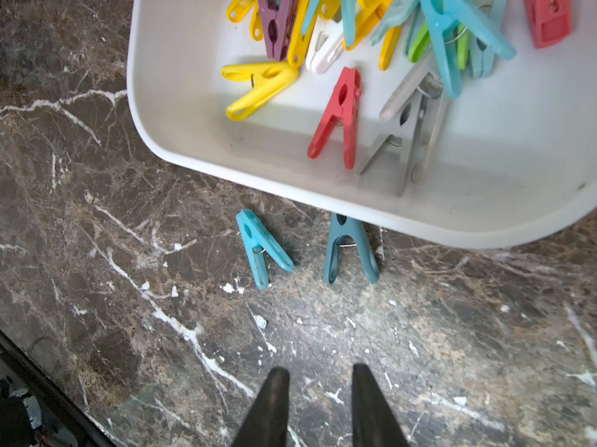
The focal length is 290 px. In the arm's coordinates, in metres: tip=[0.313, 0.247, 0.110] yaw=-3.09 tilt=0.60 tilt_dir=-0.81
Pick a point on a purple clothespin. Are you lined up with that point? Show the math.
Purple clothespin: at (275, 13)
Where the gripper would land if lowered straight down: (382, 300)
Error right in the image ≈ -0.059 m
Error up in the image ≈ 0.167 m
Image right, in the arm's axes = (cos(yaw), sin(yaw)) = (cos(-3.09), sin(-3.09)) = (-0.999, -0.052)
Image up, in the arm's axes = (-sin(yaw), cos(yaw)) = (0.052, -0.999)
Move = error right * image right + error up * image up = -0.059 * (-0.999, -0.052) + 0.167 * (0.052, -0.999) = (0.068, -0.164) m
Target = tip + move = (0.313, 0.247) + (0.068, -0.164) = (0.381, 0.083) m
Length of the move = sqrt(0.068^2 + (-0.164)^2) = 0.178 m
Lined up (within 0.02 m)? 0.178 >= 0.02, so no
